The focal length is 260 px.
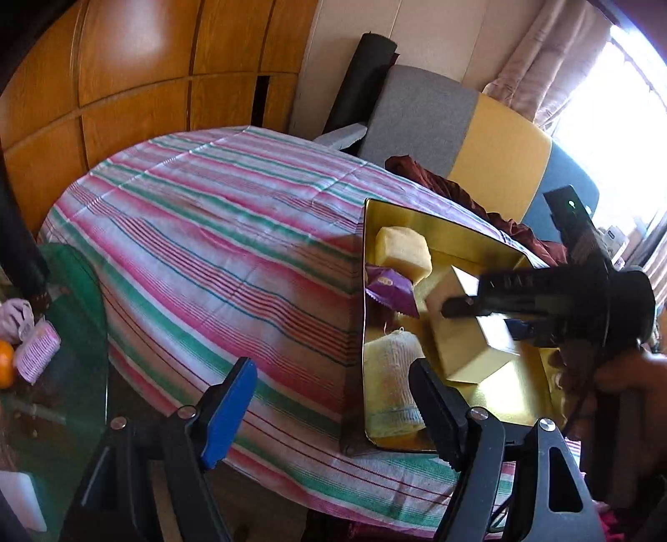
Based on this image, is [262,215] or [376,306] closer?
[376,306]

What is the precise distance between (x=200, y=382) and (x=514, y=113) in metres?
1.26

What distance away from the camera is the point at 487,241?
31.9cm

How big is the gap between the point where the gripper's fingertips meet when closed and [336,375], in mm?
73

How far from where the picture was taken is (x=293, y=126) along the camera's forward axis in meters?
1.23

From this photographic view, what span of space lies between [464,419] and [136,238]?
1.144ft

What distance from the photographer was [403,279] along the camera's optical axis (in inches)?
9.48

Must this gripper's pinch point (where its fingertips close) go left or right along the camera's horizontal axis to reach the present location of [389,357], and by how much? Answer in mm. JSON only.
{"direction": "right", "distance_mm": 38}

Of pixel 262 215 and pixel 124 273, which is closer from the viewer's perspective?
pixel 124 273

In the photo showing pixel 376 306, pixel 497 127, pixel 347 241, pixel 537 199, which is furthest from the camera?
pixel 537 199

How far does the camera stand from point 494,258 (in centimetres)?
33.8

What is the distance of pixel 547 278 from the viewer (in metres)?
0.11

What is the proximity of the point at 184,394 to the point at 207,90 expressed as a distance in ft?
3.05

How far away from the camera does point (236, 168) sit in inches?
15.71

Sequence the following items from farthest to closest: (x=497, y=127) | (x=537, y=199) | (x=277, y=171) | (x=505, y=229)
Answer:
1. (x=537, y=199)
2. (x=497, y=127)
3. (x=505, y=229)
4. (x=277, y=171)

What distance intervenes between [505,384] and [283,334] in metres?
0.24

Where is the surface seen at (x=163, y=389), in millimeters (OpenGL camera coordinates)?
(-131, -76, -158)

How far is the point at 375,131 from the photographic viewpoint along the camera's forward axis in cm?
88.8

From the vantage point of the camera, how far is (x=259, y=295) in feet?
0.76

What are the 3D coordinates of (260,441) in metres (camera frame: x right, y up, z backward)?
(-0.050, -0.104, -0.152)

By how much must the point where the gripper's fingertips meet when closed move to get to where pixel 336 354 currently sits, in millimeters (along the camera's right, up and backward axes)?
(4, -17, -79)

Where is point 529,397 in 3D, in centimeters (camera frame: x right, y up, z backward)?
(22.9, -12.2, -21.2)

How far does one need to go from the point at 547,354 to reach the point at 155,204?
1.907 ft

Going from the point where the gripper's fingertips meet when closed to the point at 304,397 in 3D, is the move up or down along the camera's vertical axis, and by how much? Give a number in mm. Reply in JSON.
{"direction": "down", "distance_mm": 44}

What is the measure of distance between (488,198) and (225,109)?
3.596ft

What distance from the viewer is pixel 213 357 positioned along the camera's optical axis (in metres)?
0.18
